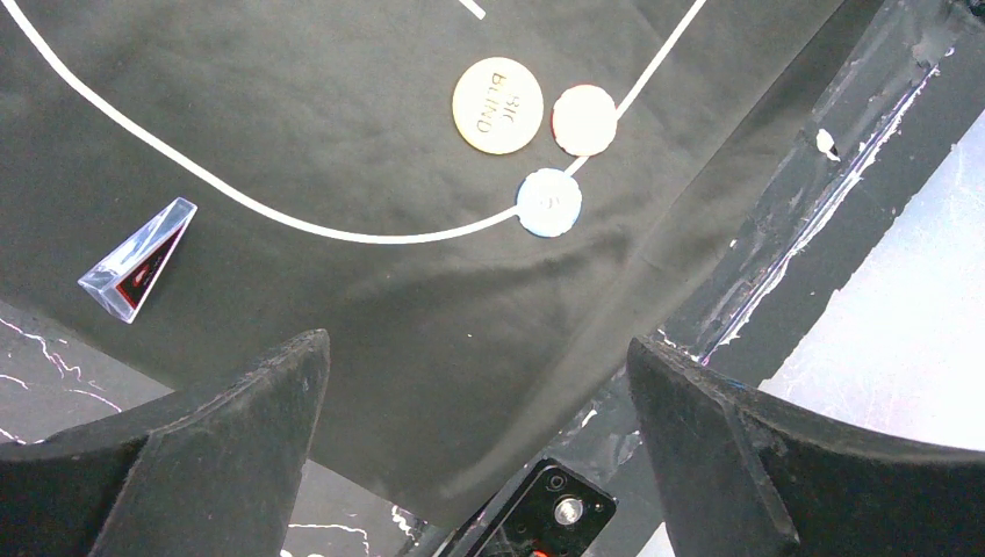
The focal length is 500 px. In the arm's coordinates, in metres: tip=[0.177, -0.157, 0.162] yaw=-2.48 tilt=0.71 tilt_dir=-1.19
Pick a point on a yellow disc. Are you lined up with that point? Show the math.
Yellow disc: pixel (497, 99)
Where the gripper would land, going straight down: (421, 264)
Offset right in the image ≈ 0.043 m
Offset up in the image ≈ 0.091 m
Image right, in the arm's axes = (cos(yaw), sin(yaw)) = (cos(-2.48), sin(-2.48)) = (-0.789, -0.614)
Image up, in the arm's axes = (-sin(yaw), cos(yaw)) = (0.614, -0.789)
Move = offset right · image right + offset up · image up = 0.043 · (-0.789, -0.614) + 0.091 · (0.614, -0.789) = (0.022, -0.098) m
Target = tip + move = (0.177, -0.157) + (0.022, -0.098) = (0.199, -0.255) m
Distance to move = √(0.022² + (-0.098)²) = 0.100 m
Lined up (within 0.02 m)? 0.100 ≥ 0.02, so no
